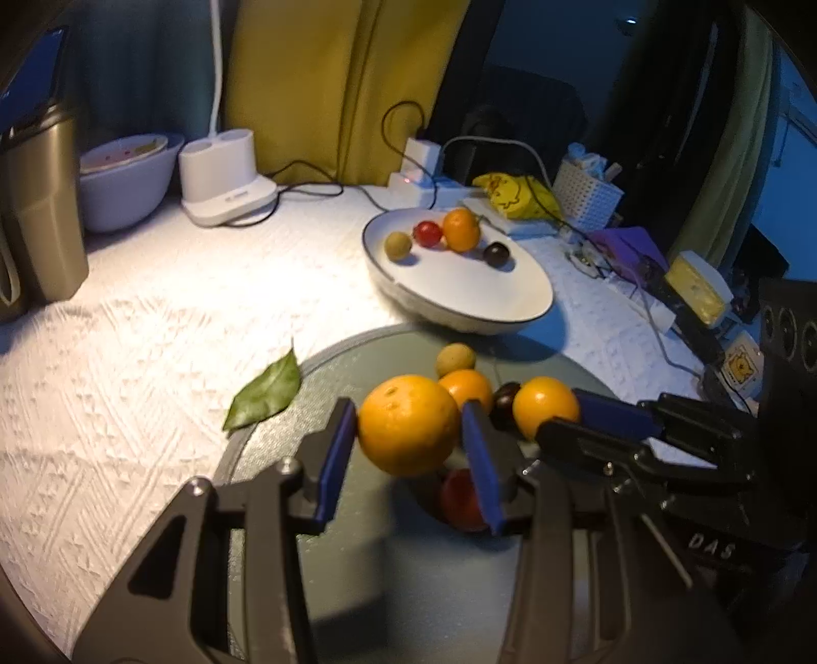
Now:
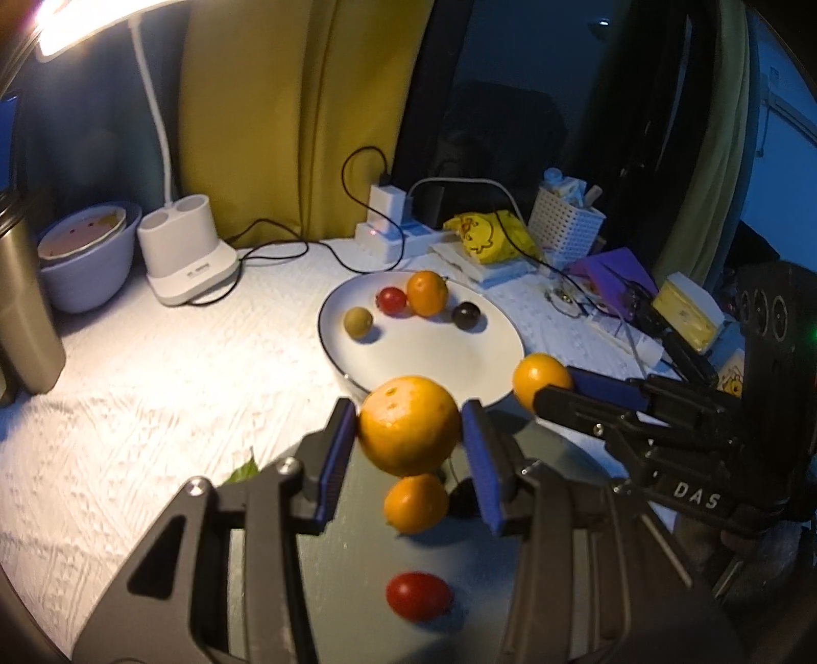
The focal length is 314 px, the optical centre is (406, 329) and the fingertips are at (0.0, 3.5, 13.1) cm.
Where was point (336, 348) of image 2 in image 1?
[379, 261]
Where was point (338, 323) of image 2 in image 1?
[380, 243]
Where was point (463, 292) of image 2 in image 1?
[494, 234]
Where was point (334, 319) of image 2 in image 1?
[376, 238]
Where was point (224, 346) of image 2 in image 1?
[262, 259]
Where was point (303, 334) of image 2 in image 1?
[341, 255]
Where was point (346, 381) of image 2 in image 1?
[394, 286]
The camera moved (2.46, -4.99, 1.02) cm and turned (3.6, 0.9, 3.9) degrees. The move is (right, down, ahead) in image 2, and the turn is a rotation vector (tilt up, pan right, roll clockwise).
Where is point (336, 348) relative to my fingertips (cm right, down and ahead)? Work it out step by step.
Match in image 1: (379, 261)
Lens distortion: small
Corrected for the turn = (379, 261) rotated by (-3.6, -0.9, -3.9) degrees = (371, 283)
Parallax in y = 283 - 348 = -65 px
Pixels from centre = 283 - 329 = -46 px
Depth = (focal length * move down - pixels from centre * move ahead) / parallax = (314 * (-4.99) - (-46) * 1.02) / (-65) = (-1566.86 - (-46.92)) / (-65) = -1519.94 / (-65) = 23.4 cm
Right of the camera ~ -5.4 cm
Down from the camera ~ 1.4 cm
From the fingertips = (right, down, depth) - fingertips = (-5.4, 1.4, 23.4) - (0.0, 3.5, 13.1) = (-5.4, -2.1, 10.3) cm
Would the fingertips close on that exact spot? no
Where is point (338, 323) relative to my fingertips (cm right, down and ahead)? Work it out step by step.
Match in image 1: (380, 243)
Lens distortion: small
Corrected for the turn = (380, 243) rotated by (-3.6, -0.9, -3.9) degrees = (370, 266)
Parallax in y = 266 - 323 = -57 px
Pixels from centre = 266 - 329 = -63 px
Depth = (focal length * move down - pixels from centre * move ahead) / parallax = (314 * (-4.99) - (-63) * 1.02) / (-57) = (-1566.86 - (-64.26)) / (-57) = -1502.6 / (-57) = 26.4 cm
Right of the camera = (x - centre x) * depth / focal length = (338 - 406) * 26.4 / 314 = -5.7 cm
Down from the camera = (y - centre y) * depth / focal length = (323 - 329) * 26.4 / 314 = -0.5 cm
From the fingertips = (right, down, depth) - fingertips = (-5.7, -0.5, 26.4) - (0.0, 3.5, 13.1) = (-5.7, -4.0, 13.3) cm
Would the fingertips close on that exact spot? no
